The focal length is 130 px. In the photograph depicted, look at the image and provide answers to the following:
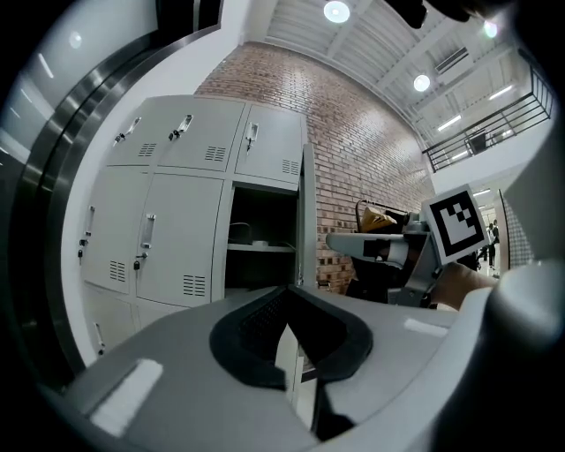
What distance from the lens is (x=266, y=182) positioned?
1.522ft

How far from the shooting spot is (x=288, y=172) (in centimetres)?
50.1

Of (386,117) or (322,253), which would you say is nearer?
(322,253)

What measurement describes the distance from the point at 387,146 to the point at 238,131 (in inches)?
102.05

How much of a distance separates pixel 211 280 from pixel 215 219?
0.186 m

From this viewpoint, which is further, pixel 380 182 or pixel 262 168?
pixel 380 182

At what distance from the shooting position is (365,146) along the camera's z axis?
147.5cm

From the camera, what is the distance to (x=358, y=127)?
154.3cm

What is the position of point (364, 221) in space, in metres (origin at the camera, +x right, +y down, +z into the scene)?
(0.640, -0.026, 0.964)

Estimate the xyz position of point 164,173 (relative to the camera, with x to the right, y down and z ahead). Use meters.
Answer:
(-0.406, -0.174, 0.349)

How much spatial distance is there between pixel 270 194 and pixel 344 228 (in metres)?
0.824

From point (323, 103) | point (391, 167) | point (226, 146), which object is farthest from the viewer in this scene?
point (391, 167)

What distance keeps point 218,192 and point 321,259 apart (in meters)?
0.831

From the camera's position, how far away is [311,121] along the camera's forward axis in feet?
3.966

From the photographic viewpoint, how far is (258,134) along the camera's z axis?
492mm

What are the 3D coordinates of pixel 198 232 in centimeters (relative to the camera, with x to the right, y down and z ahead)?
(-25.8, 2.5, 36.3)

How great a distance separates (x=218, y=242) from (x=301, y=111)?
5.183 ft

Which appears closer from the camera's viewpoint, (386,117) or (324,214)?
(324,214)

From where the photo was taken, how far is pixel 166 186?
1.139 ft

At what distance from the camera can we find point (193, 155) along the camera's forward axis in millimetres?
393

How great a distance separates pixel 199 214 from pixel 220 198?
0.086 meters

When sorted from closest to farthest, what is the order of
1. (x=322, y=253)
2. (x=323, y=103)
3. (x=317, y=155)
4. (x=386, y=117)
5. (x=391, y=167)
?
(x=322, y=253) < (x=317, y=155) < (x=323, y=103) < (x=391, y=167) < (x=386, y=117)

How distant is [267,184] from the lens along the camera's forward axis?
1.523 ft
